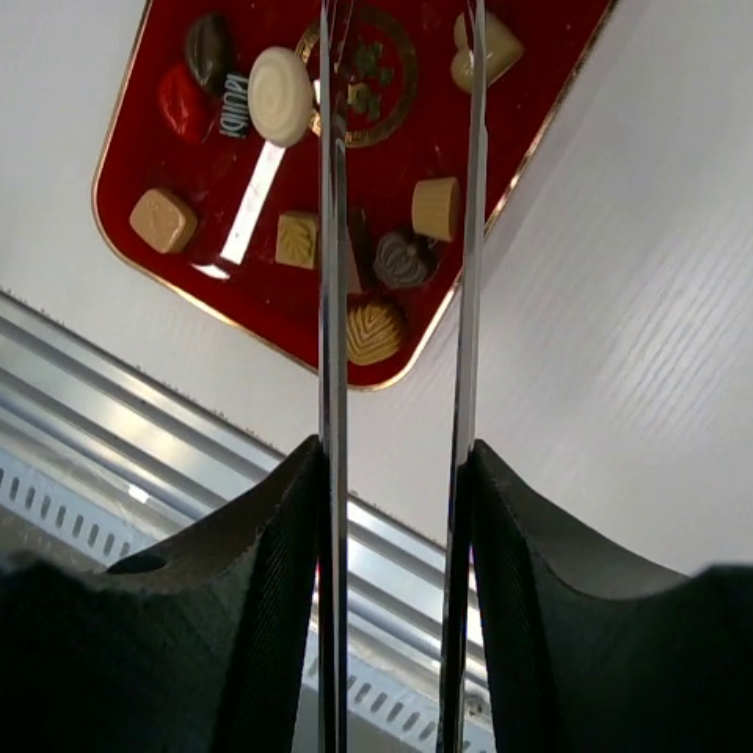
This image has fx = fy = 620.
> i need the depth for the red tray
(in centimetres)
About 29.3 cm.
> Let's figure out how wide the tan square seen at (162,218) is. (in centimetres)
About 2.8 cm.
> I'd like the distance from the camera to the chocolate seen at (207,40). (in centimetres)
About 25.3 cm.
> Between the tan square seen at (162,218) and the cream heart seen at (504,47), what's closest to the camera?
The cream heart.
